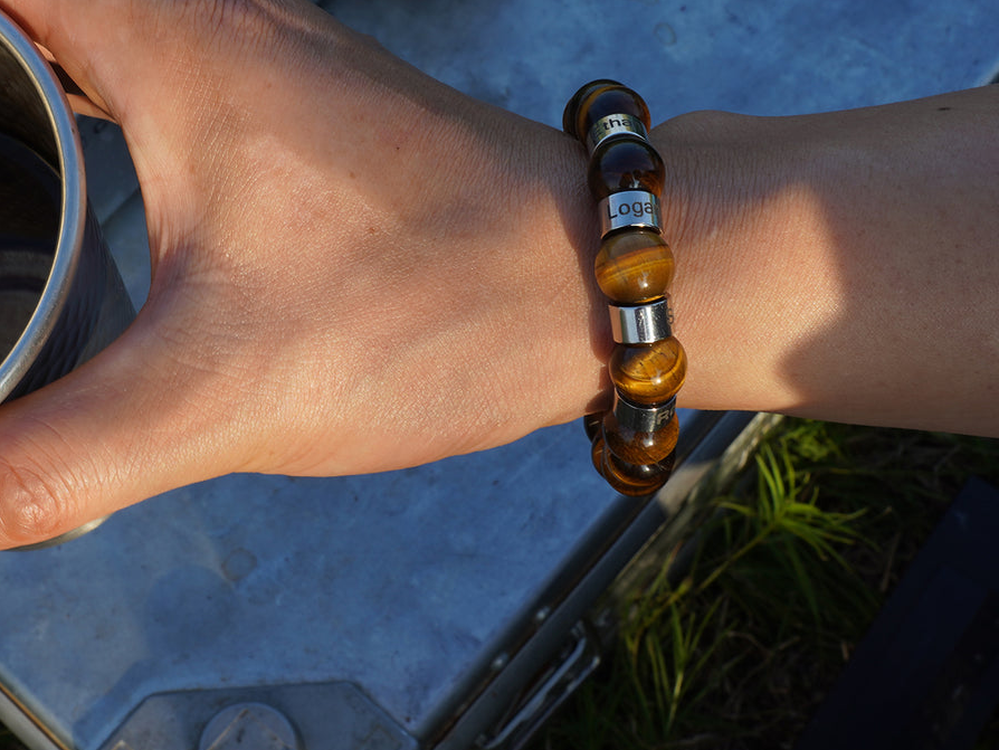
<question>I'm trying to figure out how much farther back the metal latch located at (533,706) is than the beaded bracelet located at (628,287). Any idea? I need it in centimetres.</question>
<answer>8.9 cm</answer>
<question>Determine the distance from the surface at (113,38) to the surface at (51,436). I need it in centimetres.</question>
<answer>6.3 cm</answer>
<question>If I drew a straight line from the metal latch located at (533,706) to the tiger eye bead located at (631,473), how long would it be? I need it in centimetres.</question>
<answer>8.7 cm</answer>
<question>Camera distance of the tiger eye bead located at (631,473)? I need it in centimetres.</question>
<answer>30.0 cm</answer>
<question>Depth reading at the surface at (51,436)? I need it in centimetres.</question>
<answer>25.4 cm</answer>
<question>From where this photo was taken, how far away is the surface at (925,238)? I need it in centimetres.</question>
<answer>29.6 cm</answer>
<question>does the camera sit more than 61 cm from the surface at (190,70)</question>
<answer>no</answer>
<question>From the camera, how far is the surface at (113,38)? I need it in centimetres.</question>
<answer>27.5 cm</answer>
